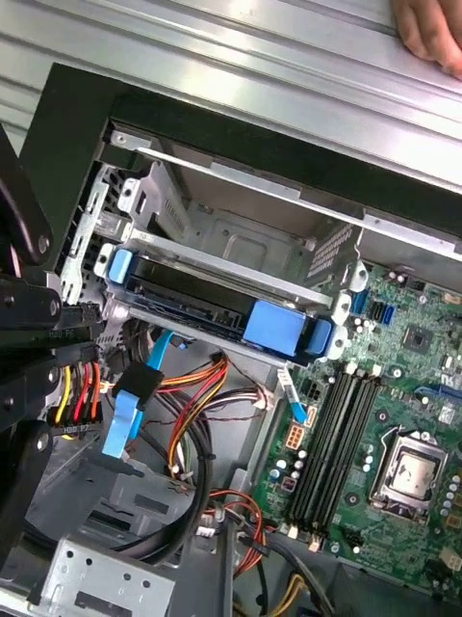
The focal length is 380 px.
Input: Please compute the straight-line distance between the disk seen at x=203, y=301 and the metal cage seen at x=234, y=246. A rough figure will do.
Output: approximately 17 cm
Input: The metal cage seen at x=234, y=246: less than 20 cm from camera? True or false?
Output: false
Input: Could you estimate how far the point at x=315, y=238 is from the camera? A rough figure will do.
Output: approximately 32 cm
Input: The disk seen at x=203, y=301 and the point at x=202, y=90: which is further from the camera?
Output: the point at x=202, y=90
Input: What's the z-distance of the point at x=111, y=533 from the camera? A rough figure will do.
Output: approximately 32 cm
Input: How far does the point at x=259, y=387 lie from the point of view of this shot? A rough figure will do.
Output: approximately 33 cm
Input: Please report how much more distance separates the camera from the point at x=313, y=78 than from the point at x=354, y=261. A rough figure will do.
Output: approximately 16 cm
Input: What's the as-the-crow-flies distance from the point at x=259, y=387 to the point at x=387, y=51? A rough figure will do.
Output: approximately 33 cm
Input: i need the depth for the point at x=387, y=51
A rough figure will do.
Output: approximately 35 cm
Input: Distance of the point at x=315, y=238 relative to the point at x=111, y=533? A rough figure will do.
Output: approximately 31 cm
